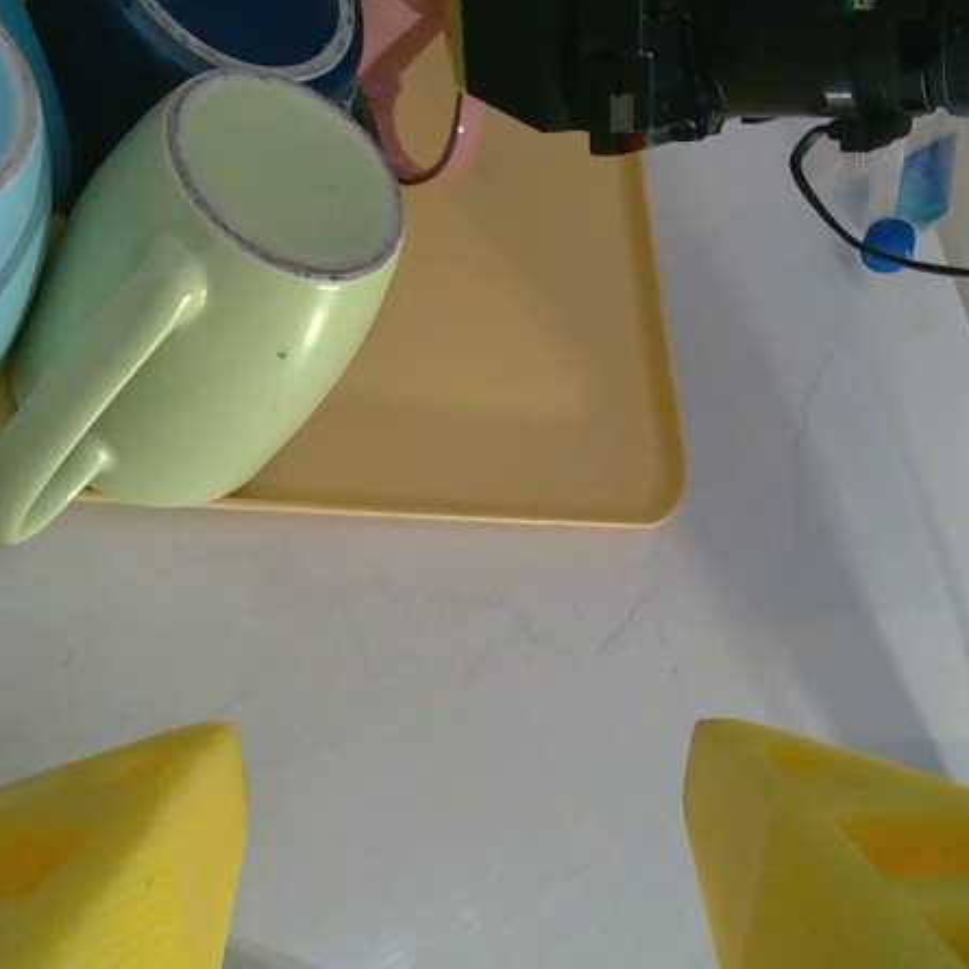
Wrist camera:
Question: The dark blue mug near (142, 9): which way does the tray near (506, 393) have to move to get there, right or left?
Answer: left

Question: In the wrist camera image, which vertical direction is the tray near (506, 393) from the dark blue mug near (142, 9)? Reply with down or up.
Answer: down

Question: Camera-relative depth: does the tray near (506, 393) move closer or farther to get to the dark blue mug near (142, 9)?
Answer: closer

